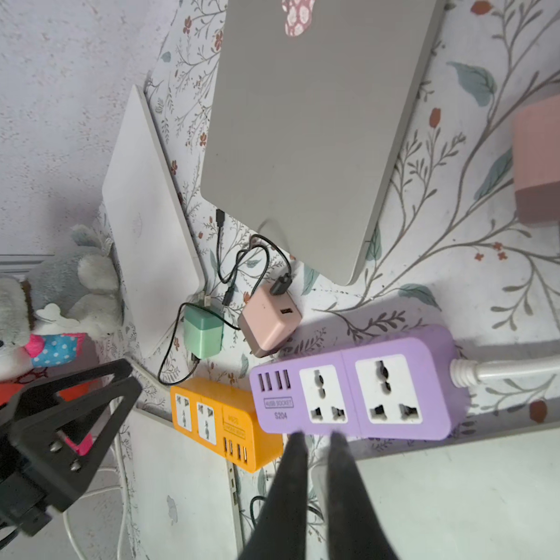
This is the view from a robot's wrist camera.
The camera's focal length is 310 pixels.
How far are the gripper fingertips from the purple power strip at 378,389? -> Roughly 8.9 cm.
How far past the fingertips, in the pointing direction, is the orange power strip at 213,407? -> About 15.3 cm.
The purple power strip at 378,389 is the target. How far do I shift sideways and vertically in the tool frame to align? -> It's 3.4 cm to the right and 4.5 cm down.
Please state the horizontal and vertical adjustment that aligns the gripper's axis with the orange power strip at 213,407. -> In the gripper frame, pointing the fingers straight at the orange power strip at 213,407 calls for a shift of 10.1 cm to the left and 15.3 cm down.
